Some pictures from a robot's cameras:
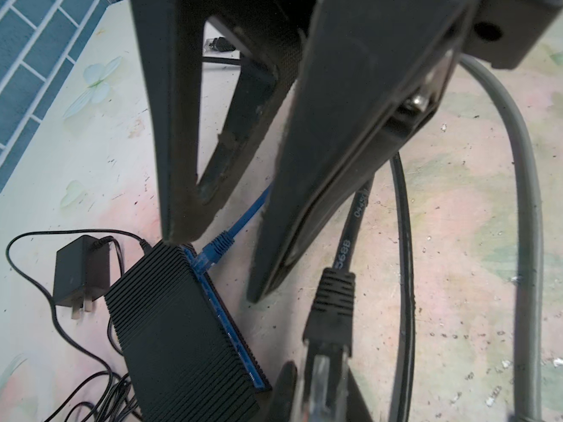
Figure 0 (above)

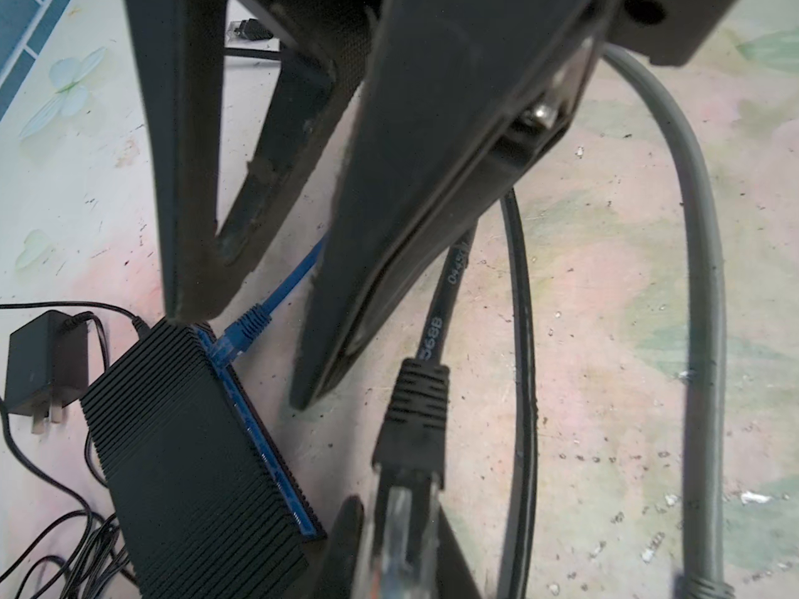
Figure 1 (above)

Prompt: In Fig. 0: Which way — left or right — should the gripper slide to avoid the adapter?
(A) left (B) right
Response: B

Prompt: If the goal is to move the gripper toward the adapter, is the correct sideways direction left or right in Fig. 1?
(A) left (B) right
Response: A

